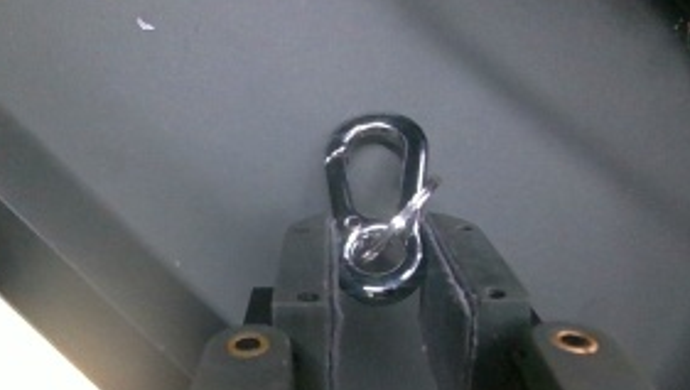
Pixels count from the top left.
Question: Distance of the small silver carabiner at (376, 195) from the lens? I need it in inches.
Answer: 4.5 in.

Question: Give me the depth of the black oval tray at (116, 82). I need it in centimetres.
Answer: Looks like 13.0 cm.

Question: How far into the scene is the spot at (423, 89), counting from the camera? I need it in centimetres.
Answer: Approximately 13.3 cm.

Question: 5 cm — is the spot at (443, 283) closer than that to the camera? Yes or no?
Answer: No.

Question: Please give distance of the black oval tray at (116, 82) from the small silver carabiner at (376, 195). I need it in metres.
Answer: Approximately 0.070 m.

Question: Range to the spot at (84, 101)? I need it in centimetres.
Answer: Close to 13.0 cm.

